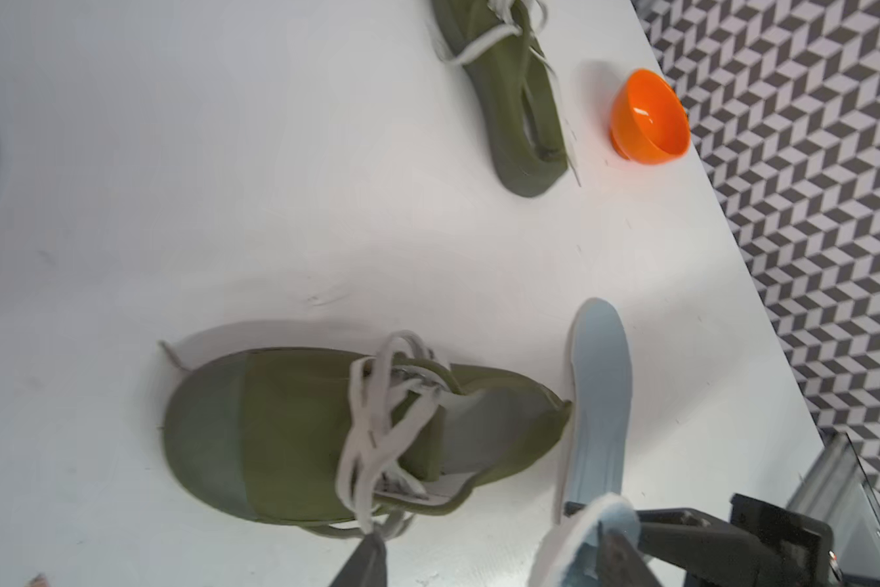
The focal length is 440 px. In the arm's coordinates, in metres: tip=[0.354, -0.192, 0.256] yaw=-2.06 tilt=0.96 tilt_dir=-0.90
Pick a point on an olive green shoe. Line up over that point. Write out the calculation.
Olive green shoe: at (313, 439)
Spot straight below the gripper: (291, 494)
Error right in the picture ~ 0.006 m
Error up in the picture ~ 0.026 m
Picture right, in the arm's axes = (cos(yaw), sin(yaw)) = (cos(-2.06), sin(-2.06)) = (-0.470, -0.883)
Picture up, in the arm's axes = (-sin(yaw), cos(yaw)) = (0.883, -0.470)
Move = error right * picture right + error up * picture up = 0.006 * (-0.470, -0.883) + 0.026 * (0.883, -0.470) = (0.020, -0.018) m
Target = tip + move = (0.354, -0.192) + (0.020, -0.018) = (0.374, -0.210) m
Distance to move = sqrt(0.020**2 + (-0.018)**2) = 0.027 m
Lined up to begin with (within 0.02 m)? 0.027 >= 0.02, so no
